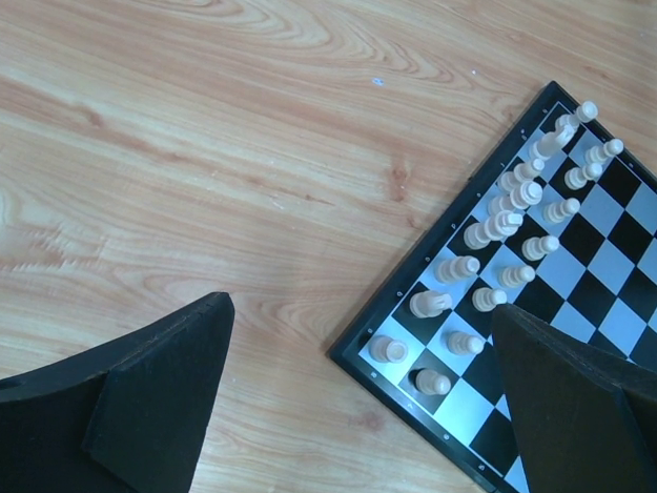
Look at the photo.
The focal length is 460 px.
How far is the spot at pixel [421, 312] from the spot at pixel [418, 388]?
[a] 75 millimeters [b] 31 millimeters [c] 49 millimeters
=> c
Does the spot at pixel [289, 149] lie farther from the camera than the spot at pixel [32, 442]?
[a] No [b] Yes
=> b
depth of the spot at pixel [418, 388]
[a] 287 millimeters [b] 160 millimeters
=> a
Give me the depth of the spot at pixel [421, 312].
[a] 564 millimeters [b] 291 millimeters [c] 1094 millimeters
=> b
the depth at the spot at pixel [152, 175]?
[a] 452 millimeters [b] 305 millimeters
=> b
